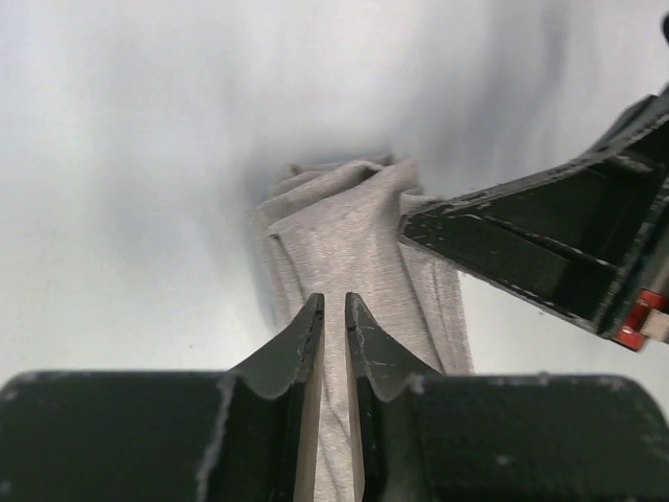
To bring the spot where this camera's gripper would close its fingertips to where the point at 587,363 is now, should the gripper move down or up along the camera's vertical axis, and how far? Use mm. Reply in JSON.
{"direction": "down", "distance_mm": 65}

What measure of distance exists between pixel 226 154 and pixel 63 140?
6.7 centimetres

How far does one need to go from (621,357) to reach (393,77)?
275 millimetres

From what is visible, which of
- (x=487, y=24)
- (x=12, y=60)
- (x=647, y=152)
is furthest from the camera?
(x=487, y=24)

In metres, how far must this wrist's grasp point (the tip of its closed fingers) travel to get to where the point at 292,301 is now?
0.046

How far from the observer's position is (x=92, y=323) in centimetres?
18.0

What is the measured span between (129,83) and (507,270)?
17.4 cm

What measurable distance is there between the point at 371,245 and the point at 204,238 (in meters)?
0.081

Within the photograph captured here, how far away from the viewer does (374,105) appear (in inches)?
8.19

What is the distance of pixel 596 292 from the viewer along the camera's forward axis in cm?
13.7

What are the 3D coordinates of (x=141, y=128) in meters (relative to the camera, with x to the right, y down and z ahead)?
(-0.086, -0.055, 0.175)

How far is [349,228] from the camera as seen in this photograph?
0.187m

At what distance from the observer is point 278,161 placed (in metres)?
0.197

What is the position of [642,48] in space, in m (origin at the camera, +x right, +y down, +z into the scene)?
(0.204, -0.135, 0.260)

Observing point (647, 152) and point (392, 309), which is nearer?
point (647, 152)

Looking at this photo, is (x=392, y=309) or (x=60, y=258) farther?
(x=392, y=309)

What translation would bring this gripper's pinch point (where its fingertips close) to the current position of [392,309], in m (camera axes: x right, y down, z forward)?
(0.031, 0.011, 0.057)

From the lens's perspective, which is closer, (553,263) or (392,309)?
(553,263)

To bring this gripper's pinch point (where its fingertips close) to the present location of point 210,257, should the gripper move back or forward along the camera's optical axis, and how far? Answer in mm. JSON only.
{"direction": "forward", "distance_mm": 44}

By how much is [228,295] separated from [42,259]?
0.081 metres

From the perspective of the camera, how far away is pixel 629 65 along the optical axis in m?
0.259

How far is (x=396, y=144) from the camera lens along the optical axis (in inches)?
8.48

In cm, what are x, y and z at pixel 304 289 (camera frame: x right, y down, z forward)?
(-1.4, 1.7, 18.7)

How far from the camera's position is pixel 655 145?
13.2cm

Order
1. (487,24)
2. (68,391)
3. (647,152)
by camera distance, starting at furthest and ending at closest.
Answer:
(487,24), (647,152), (68,391)

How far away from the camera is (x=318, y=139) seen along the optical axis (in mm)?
201

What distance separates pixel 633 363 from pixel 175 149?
14.25 inches
